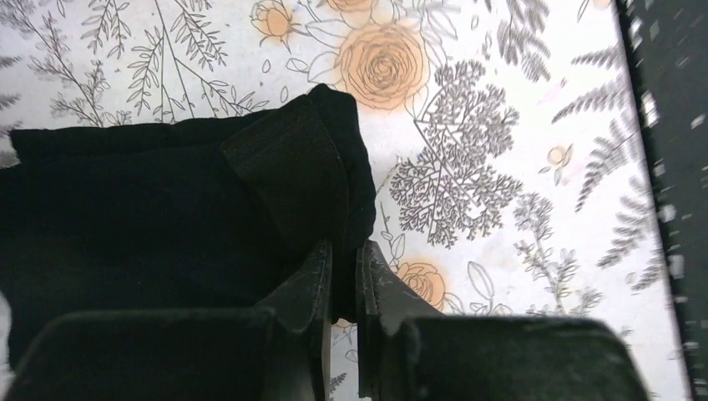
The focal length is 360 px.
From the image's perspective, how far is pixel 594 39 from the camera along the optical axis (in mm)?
162

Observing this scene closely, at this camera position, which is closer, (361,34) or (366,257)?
(366,257)

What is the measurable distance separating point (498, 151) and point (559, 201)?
0.123ft

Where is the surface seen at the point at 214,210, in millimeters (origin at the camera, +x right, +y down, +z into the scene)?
(-63, 3, 159)

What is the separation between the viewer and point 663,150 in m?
0.16

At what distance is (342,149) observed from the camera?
0.14 metres

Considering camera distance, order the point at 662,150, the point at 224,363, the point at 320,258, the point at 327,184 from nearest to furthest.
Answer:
the point at 224,363
the point at 320,258
the point at 327,184
the point at 662,150

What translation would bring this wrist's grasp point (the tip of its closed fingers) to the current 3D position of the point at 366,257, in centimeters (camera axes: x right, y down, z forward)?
(0.6, -0.2, -3.3)

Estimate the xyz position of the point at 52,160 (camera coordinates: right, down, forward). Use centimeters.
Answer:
(-14.6, -2.1, 17.0)

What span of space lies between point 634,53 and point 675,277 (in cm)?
10.6

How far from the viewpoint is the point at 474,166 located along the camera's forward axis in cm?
16.7

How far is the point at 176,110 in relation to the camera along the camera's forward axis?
171 mm

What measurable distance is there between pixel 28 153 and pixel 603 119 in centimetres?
27.3

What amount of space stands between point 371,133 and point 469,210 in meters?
0.06

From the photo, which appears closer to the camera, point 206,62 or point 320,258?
point 320,258

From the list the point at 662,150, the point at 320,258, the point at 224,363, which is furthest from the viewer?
the point at 662,150

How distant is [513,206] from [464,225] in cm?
2.4

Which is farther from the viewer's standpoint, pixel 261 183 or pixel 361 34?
pixel 361 34

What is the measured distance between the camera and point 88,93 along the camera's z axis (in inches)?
6.76

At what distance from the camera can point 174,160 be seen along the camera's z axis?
0.530 feet

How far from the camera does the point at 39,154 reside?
17.3 cm

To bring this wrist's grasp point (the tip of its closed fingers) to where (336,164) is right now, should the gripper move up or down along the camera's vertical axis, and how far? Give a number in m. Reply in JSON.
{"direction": "up", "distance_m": 0.034}

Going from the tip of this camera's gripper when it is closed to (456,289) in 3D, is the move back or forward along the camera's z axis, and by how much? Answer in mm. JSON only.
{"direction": "forward", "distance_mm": 22}

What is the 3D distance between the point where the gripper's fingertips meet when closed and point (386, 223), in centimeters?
2.9

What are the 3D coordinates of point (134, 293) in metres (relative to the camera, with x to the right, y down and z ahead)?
(-0.106, 0.043, 0.170)

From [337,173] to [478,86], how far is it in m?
0.08

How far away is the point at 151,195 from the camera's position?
0.533 ft
